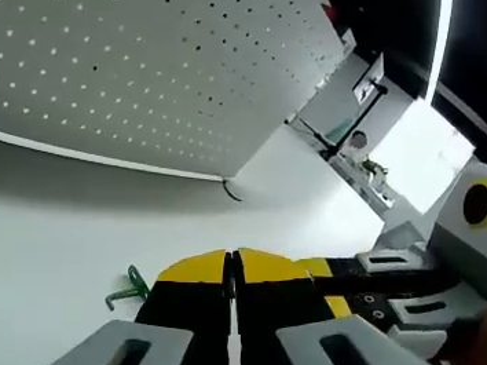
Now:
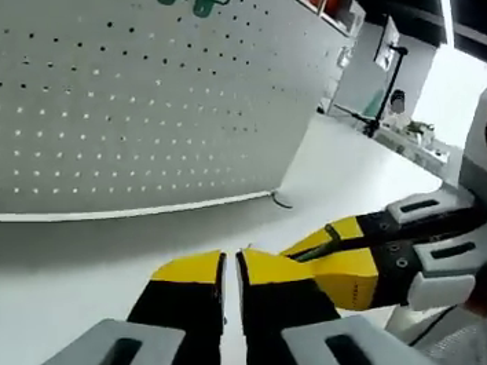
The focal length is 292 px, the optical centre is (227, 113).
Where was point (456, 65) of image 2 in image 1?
[426, 122]
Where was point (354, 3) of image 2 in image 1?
[348, 32]
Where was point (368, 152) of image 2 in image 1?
[321, 174]
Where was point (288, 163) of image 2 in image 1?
[249, 155]
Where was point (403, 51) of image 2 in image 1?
[383, 90]
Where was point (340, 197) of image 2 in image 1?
[290, 208]
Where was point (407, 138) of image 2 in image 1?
[360, 173]
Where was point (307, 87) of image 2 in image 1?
[292, 85]
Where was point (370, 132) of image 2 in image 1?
[327, 157]
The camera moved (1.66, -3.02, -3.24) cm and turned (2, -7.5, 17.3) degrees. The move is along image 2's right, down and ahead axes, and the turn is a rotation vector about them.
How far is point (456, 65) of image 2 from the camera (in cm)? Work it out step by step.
Match in image 1: (426, 122)
Lens distortion: too large to triangulate
Estimated depth ≈ 421.2 cm
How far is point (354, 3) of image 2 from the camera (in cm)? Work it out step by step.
Match in image 1: (348, 32)
Lens distortion: too large to triangulate
Estimated depth ≈ 406.6 cm
